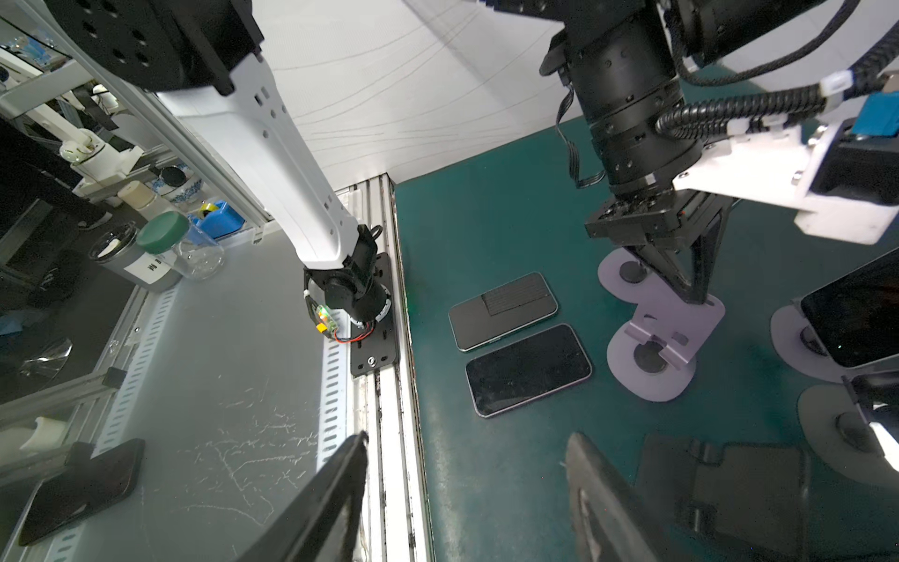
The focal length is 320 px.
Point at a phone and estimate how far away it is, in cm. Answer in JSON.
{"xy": [541, 364], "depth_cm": 39.8}
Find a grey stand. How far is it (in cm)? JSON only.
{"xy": [825, 406], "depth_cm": 31.2}
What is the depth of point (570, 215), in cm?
52.3
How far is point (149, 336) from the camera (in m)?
0.59
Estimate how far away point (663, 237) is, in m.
0.20
